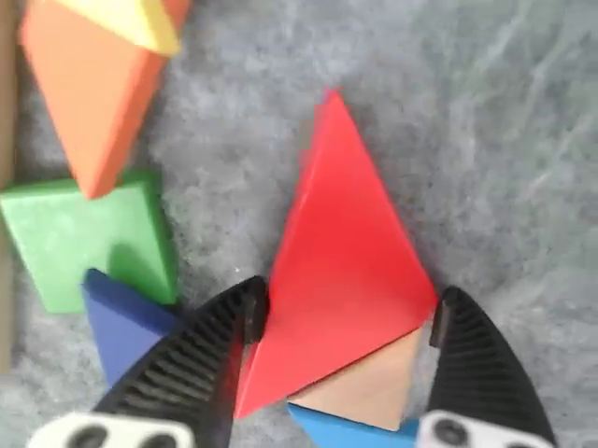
camera to the red triangle seen at x=341, y=253 distance pls
Give it in cm. Just the number. 10.6
What distance is there between the surface at x=547, y=332 and the red triangle seen at x=341, y=253 (cm)? Just the number. 6.8
Looking at this photo, what's the depth of the surface at x=462, y=110 (cm)? Just the number. 9.8
